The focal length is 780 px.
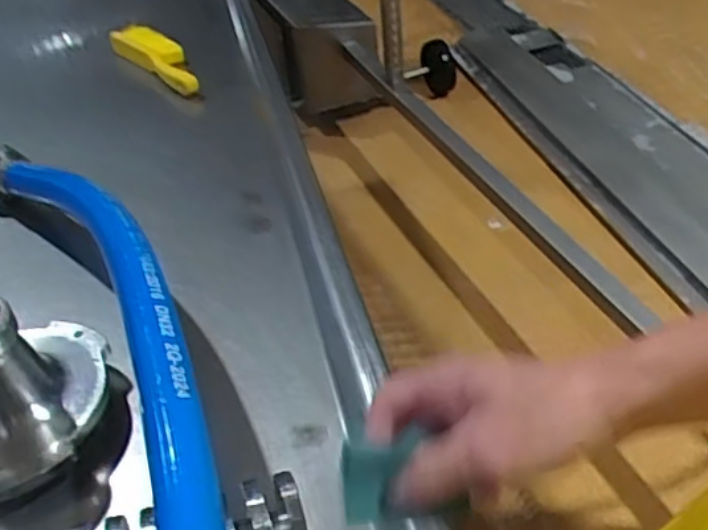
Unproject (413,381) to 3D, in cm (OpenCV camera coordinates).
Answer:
(3.4, 6.7, 44.8)

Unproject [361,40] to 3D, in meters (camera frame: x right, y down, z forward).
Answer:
(0.026, -0.732, 2.548)

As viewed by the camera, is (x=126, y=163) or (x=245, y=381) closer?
(x=245, y=381)

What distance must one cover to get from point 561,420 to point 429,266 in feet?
5.652

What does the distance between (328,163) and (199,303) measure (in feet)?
5.807

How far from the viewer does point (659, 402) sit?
400 mm

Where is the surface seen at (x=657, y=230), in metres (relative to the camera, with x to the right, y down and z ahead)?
(0.864, -0.098, 2.229)

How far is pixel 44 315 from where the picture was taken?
0.891 metres

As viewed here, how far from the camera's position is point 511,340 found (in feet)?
6.849

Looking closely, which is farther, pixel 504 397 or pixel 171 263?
pixel 171 263

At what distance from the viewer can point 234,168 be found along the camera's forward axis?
1004 millimetres

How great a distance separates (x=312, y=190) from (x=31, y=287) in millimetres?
351

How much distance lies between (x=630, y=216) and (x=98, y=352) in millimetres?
1887

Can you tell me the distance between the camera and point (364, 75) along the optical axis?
2.652 m

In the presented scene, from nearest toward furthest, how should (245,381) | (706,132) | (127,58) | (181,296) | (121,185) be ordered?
(245,381), (181,296), (121,185), (127,58), (706,132)

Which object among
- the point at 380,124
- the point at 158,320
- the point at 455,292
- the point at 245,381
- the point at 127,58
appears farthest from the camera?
the point at 380,124

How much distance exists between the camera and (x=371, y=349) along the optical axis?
0.718m

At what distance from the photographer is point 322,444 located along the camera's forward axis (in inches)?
25.95

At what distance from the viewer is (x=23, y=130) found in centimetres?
132.9

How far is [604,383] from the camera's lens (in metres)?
0.404

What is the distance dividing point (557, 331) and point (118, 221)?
4.957ft

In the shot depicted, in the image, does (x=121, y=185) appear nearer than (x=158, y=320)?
No

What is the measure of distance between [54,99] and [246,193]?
51.7 cm
